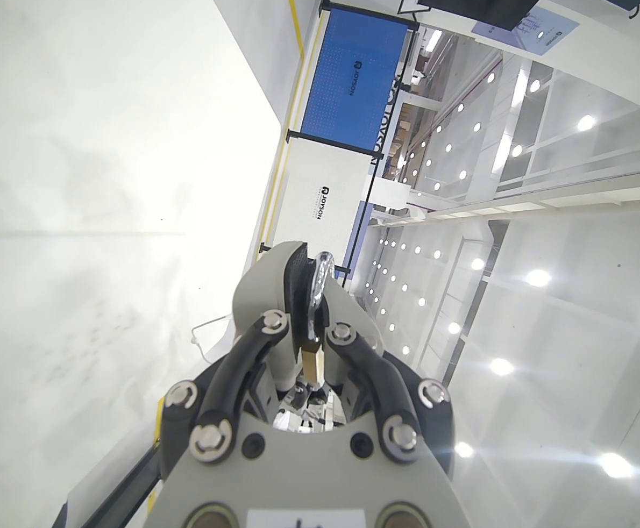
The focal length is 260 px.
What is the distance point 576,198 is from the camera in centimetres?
564.1

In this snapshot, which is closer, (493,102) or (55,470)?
(55,470)

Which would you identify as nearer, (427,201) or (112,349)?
(112,349)

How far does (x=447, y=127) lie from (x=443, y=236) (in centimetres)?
448.1

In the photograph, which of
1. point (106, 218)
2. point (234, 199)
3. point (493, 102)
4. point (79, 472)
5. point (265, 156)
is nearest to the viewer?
point (106, 218)

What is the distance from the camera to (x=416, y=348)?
1082.0 centimetres

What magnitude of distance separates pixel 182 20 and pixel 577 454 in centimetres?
877.8

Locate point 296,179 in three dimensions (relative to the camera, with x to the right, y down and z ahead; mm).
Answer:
(-296, -1041, 3188)

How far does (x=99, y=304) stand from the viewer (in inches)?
9.77

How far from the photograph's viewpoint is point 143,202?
27.0 centimetres

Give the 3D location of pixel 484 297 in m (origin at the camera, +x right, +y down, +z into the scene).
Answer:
(5.798, 1.186, 9.011)

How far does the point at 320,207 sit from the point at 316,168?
0.476m

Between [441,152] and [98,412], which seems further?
[441,152]

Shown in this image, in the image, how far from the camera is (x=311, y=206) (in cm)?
322.1

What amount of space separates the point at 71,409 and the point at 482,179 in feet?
35.599

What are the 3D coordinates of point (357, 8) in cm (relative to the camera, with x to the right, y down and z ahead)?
(41.7, -280.9, 270.2)

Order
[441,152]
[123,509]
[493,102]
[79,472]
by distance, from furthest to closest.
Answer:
1. [441,152]
2. [493,102]
3. [123,509]
4. [79,472]

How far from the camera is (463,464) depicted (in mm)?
7575

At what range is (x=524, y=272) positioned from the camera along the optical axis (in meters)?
7.790

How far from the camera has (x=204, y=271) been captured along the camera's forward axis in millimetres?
471

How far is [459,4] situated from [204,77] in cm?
261.0

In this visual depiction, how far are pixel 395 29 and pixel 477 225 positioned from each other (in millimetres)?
8695

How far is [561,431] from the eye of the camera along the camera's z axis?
5.573 metres
